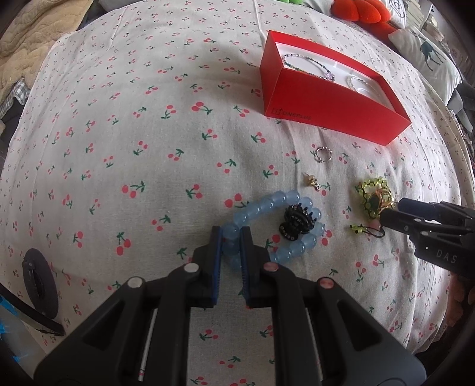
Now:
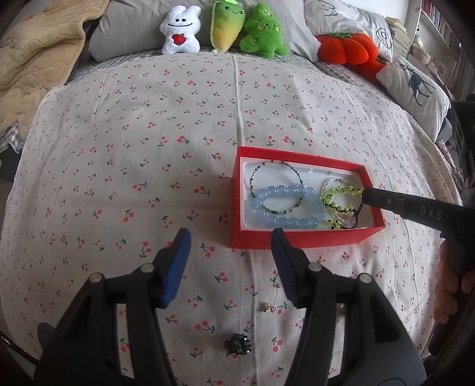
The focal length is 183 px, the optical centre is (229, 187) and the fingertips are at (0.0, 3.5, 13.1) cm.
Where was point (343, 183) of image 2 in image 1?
[365, 84]
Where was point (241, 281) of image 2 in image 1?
[281, 144]
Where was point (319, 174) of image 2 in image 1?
[343, 71]
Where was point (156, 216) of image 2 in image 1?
[184, 85]
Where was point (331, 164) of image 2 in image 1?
[353, 65]
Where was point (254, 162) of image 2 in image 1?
[285, 48]
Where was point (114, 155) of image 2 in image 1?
[137, 56]
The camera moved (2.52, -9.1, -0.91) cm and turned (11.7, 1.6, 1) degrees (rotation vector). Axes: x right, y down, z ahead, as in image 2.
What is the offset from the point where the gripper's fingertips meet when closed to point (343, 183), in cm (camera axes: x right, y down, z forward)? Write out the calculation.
Match in image 1: (365, 84)
Lens distortion: too large to triangulate
Depth ≈ 18.6 cm
Right of the camera ≈ 13.5 cm
Down from the camera ≈ -0.5 cm
Offset = (right, down, depth) - fingertips = (13.5, -0.5, 18.6) - (0.0, 3.5, 13.1) = (13.5, -4.0, 5.5) cm
If I closed now, would that point be between the fingertips? no
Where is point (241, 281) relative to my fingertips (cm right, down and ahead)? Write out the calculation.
Match in image 1: (281, 144)
Lens distortion: too large to triangulate
Depth ≈ 15.3 cm
Right of the camera ≈ 1.1 cm
Down from the camera ≈ 8.6 cm
Offset = (right, down, depth) - fingertips = (1.1, 8.6, 15.3) - (0.0, 3.5, 13.1) = (1.1, 5.1, 2.2) cm
If I closed now, would that point be between the fingertips? no
